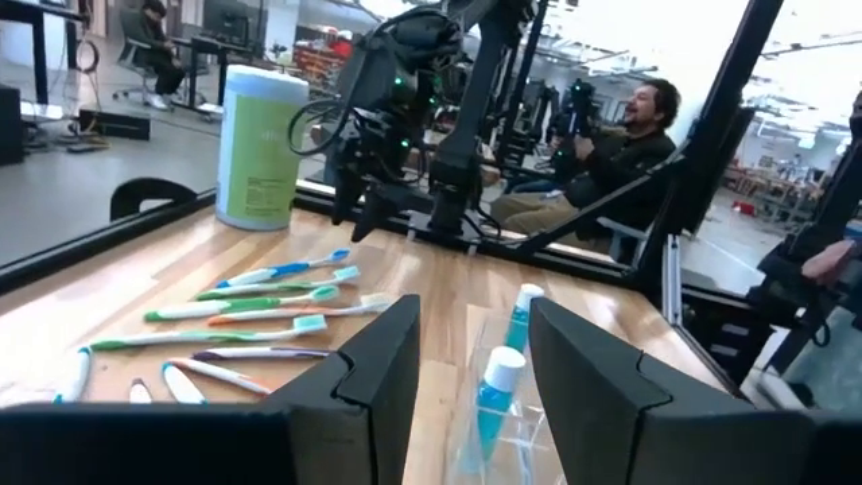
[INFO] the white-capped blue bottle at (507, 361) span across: 1.0 in
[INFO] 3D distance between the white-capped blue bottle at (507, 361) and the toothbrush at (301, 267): 14.6 in
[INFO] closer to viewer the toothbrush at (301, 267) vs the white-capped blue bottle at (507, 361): The white-capped blue bottle
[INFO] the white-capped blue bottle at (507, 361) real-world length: 3.0 in
